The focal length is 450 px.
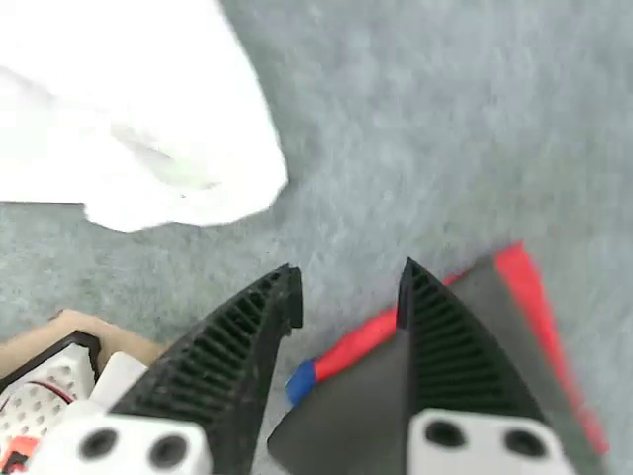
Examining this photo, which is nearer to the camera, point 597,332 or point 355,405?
point 355,405

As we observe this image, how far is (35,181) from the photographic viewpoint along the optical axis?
0.23 meters

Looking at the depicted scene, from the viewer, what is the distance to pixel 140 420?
80 millimetres

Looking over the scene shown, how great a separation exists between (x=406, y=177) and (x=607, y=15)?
0.14m

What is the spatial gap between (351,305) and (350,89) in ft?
0.41

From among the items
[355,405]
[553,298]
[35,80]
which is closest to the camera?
[35,80]

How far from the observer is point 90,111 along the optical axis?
0.721 feet

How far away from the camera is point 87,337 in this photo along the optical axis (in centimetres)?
25.4

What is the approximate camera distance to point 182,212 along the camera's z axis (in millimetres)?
238

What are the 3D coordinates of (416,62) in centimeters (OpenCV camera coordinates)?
(5.5, -8.8, 23.5)

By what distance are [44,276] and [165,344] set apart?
0.245ft

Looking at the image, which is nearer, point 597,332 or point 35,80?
point 35,80

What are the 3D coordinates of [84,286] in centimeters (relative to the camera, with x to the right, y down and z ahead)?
(-12.4, 3.0, 24.6)

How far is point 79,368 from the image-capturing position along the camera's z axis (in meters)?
0.24

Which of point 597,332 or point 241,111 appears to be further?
point 597,332

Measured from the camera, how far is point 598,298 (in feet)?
0.96

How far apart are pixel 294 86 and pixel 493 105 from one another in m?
0.11

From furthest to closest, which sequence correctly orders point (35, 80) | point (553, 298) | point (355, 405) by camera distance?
point (553, 298), point (355, 405), point (35, 80)

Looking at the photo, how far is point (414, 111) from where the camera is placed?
242mm

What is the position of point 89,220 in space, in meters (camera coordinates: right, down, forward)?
(-0.116, -0.006, 0.237)

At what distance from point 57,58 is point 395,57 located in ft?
0.54

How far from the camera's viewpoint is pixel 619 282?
11.48 inches

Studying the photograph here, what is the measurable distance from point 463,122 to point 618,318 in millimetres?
177
